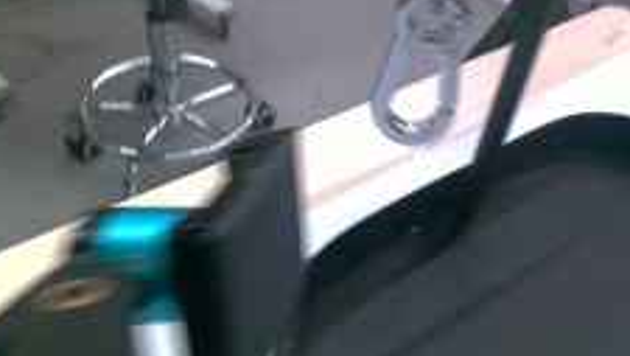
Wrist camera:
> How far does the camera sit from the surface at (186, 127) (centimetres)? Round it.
~130 cm.
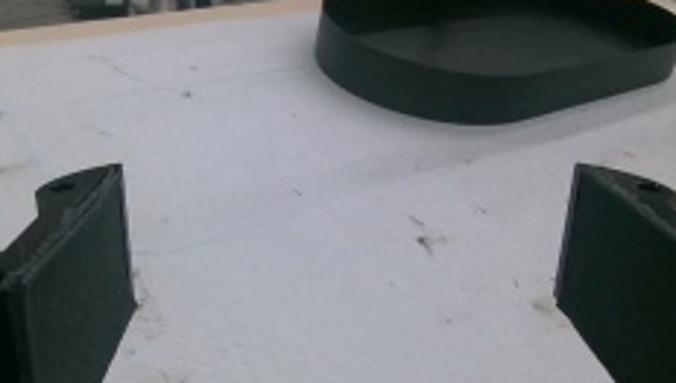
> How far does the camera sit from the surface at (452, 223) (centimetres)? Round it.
~27 cm.
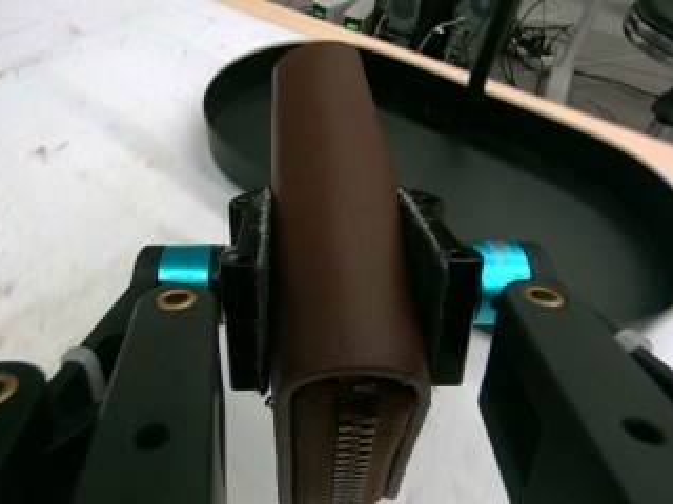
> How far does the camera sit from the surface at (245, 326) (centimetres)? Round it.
~8 cm.
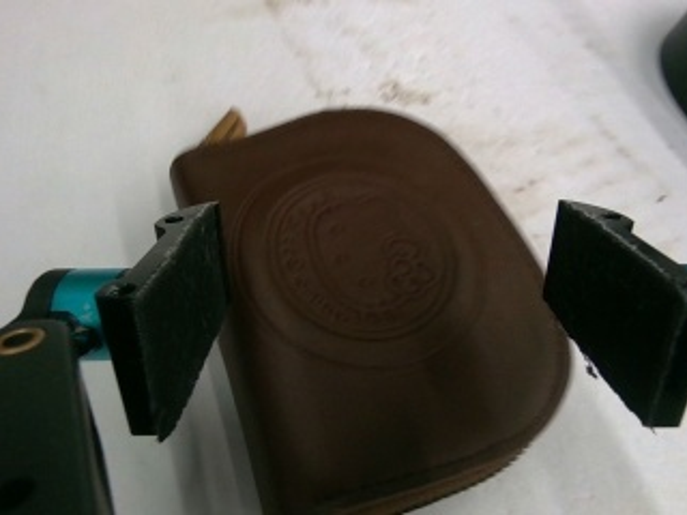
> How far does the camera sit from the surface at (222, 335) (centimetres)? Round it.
~11 cm.
